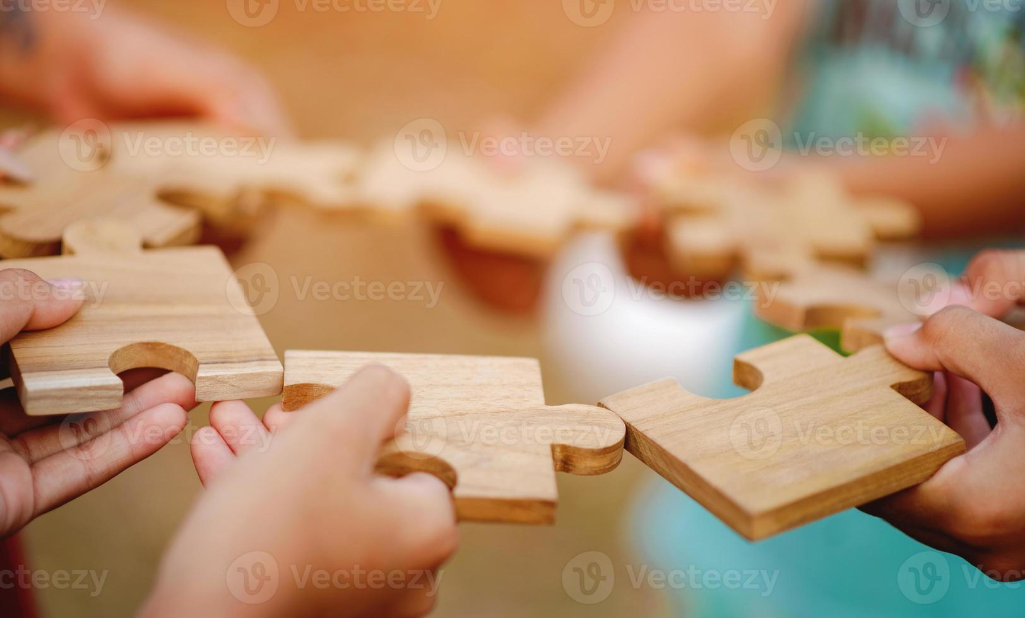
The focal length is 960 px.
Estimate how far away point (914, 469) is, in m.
0.334
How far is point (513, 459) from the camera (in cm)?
32.8
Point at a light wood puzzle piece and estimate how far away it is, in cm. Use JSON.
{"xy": [791, 434], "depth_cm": 34.1}
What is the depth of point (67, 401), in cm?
33.0
